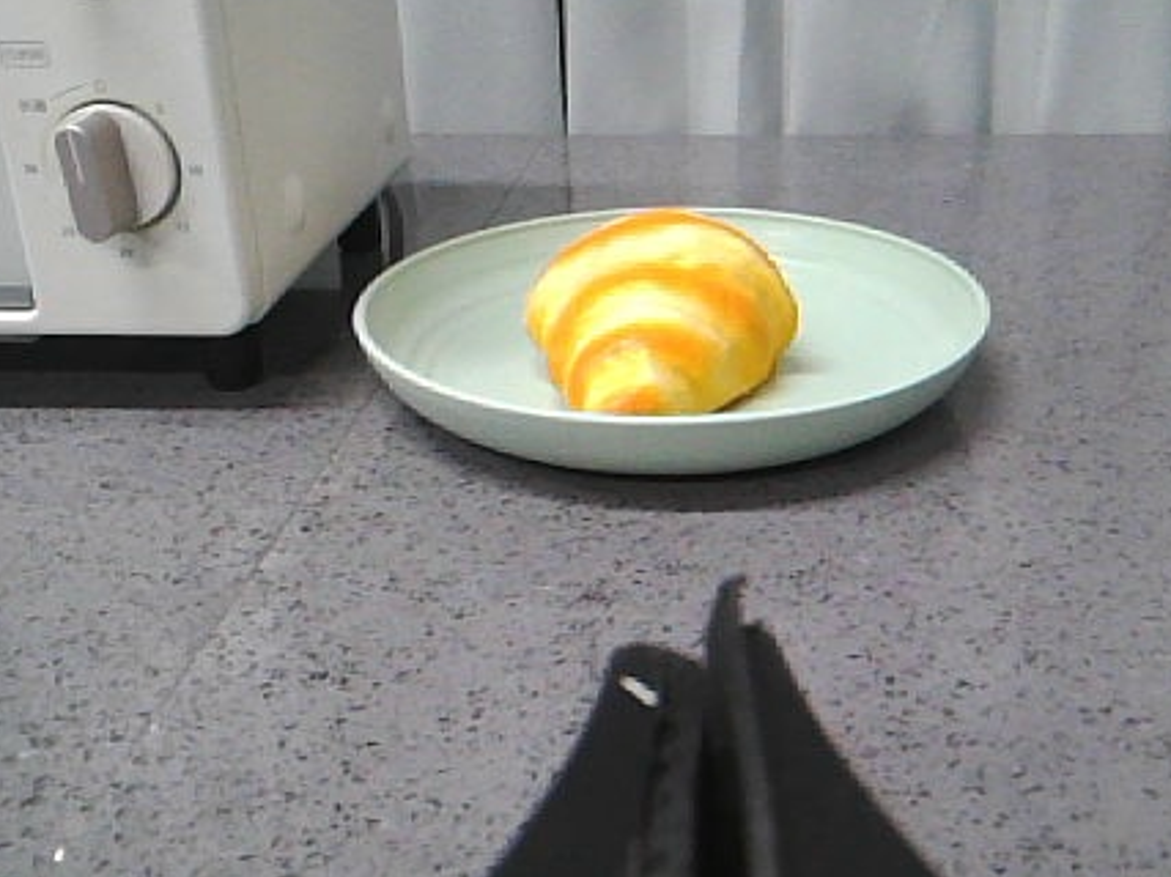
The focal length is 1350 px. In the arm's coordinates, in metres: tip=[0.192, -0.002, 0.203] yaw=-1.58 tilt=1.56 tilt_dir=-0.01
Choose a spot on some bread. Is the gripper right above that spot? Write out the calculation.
Bread: pixel (659, 311)
Spot straight below the gripper: below the picture
Gap right in the picture ≈ -0.010 m
Gap up in the picture ≈ 0.264 m
Picture right, in the arm's axes = (cos(yaw), sin(yaw)) = (cos(-1.58), sin(-1.58)) = (-0.009, -1.000)
Picture up, in the arm's axes = (-sin(yaw), cos(yaw)) = (1.000, -0.009)
Move = gap right × picture right + gap up × picture up = -0.010 × (-0.009, -1.000) + 0.264 × (1.000, -0.009) = (0.264, 0.008) m
New position = tip + move = (0.192, -0.002) + (0.264, 0.008) = (0.456, 0.006) m
Length of the move = √(0.264² + 0.008²) = 0.264 m
Lined up (within 0.02 m)? 0.264 ≥ 0.02, so no
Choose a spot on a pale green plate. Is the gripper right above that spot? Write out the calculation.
Pale green plate: pixel (900, 311)
Spot straight below the gripper: below the picture
Gap right in the picture ≈ 0.069 m
Gap up in the picture ≈ 0.340 m
Picture right, in the arm's axes = (cos(yaw), sin(yaw)) = (cos(-1.58), sin(-1.58)) = (-0.009, -1.000)
Picture up, in the arm's axes = (-sin(yaw), cos(yaw)) = (1.000, -0.009)
Move = gap right × picture right + gap up × picture up = 0.069 × (-0.009, -1.000) + 0.340 × (1.000, -0.009) = (0.339, -0.072) m
New position = tip + move = (0.192, -0.002) + (0.339, -0.072) = (0.531, -0.074) m
Length of the move = √(0.339² + (-0.072)²) = 0.347 m
Lined up (within 0.02 m)? 0.347 ≥ 0.02, so no
